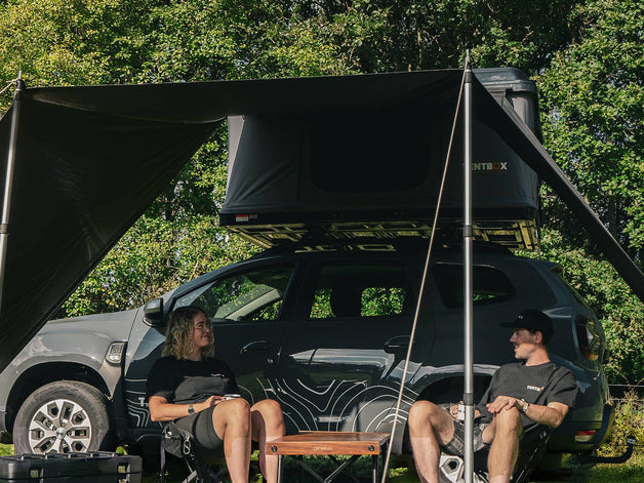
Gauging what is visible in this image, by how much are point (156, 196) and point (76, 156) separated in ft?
3.52

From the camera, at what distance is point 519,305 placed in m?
6.33

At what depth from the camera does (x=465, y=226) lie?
15.0ft

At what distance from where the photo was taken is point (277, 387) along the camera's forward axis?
6.52m

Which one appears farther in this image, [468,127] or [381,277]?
[381,277]

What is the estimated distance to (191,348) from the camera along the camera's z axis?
5.97 metres

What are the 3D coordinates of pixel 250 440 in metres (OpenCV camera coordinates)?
(-0.43, 1.20, 5.40)

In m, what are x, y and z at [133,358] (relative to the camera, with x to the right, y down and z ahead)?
(-1.45, 0.90, 6.86)

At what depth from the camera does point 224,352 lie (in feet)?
22.0

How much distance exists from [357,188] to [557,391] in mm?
2033

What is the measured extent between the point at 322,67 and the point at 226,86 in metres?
13.1

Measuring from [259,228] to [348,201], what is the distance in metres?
0.83

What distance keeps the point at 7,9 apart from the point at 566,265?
43.4ft

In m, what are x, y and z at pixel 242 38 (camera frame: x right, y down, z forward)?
(-1.67, -4.26, 18.96)

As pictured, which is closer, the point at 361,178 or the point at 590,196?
the point at 361,178

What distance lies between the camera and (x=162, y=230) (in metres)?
16.8

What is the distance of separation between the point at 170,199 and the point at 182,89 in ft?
44.5

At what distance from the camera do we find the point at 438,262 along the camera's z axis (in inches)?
259

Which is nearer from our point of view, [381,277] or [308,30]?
[381,277]

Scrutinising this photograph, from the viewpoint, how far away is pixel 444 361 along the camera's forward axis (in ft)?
20.6

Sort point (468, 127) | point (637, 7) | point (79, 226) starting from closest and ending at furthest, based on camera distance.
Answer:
1. point (468, 127)
2. point (79, 226)
3. point (637, 7)

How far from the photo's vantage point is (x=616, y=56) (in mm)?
17203

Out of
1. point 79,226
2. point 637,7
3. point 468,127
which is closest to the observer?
point 468,127
